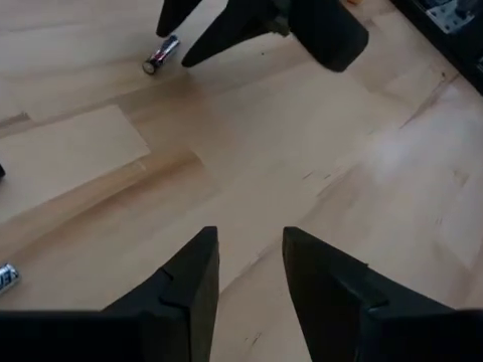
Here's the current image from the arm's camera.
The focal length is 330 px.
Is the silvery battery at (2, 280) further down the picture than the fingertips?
yep
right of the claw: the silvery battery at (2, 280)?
nope
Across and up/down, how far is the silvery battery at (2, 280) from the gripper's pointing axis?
10.2 cm left and 2.9 cm down
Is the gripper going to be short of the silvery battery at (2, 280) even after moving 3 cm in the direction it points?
nope
